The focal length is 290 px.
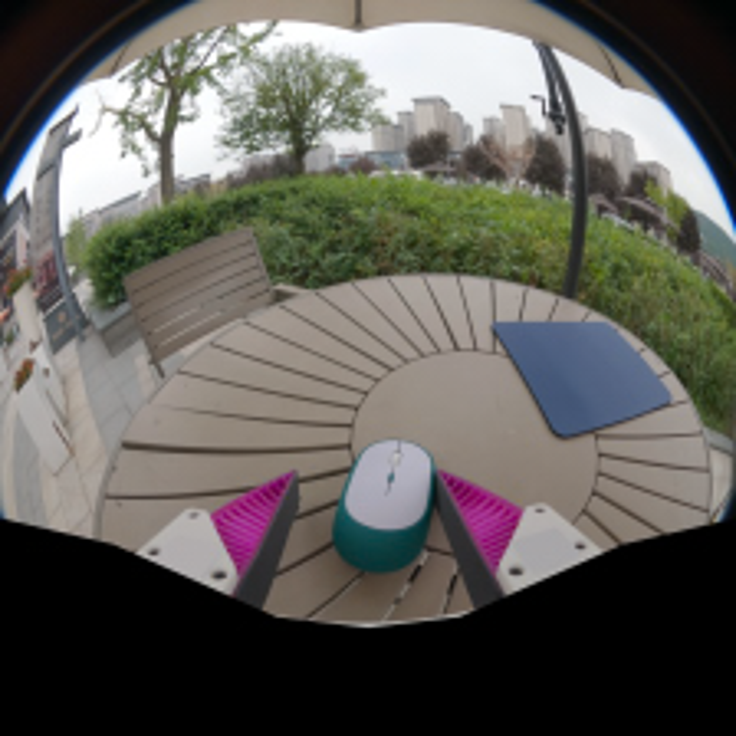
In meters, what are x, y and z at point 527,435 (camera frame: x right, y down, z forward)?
(0.141, 0.061, 0.223)

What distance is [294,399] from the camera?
0.933 ft

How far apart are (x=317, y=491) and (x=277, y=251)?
2278 millimetres

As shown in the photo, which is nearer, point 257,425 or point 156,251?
point 257,425

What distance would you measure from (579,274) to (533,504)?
2.757 feet

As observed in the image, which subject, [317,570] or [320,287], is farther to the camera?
[320,287]

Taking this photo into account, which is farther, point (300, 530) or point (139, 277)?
point (139, 277)

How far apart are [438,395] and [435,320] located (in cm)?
15.8

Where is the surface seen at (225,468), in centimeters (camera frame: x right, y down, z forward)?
(-12.4, 8.7, 21.5)

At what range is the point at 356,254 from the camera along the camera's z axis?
192.9 cm

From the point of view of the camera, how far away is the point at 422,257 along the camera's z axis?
1698 mm

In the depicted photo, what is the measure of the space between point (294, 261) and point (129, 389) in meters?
1.628

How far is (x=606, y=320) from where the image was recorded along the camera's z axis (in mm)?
384

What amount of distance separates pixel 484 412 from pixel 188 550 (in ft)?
0.823

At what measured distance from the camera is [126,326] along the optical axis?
1924mm

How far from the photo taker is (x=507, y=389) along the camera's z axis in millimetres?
273

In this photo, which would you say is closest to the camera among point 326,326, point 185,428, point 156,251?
point 185,428

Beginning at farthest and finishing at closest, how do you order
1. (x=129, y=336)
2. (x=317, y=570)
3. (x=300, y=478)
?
(x=129, y=336) → (x=300, y=478) → (x=317, y=570)

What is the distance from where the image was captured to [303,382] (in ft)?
0.995

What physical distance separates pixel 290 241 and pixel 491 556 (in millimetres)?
2364

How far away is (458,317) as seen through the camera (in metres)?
0.402

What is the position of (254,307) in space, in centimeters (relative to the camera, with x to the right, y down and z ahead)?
(-37.1, -19.5, 87.4)

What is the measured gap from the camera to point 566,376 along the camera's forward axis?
0.897ft
